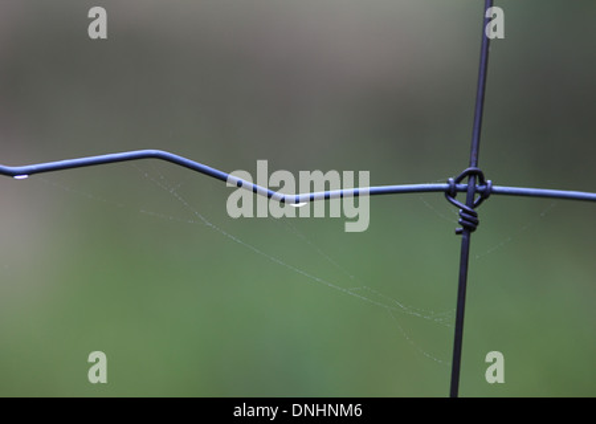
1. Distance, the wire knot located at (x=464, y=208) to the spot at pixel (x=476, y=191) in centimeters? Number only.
1.0
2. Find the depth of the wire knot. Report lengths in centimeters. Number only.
26.3
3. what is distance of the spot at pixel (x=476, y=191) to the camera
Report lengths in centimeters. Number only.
26.9
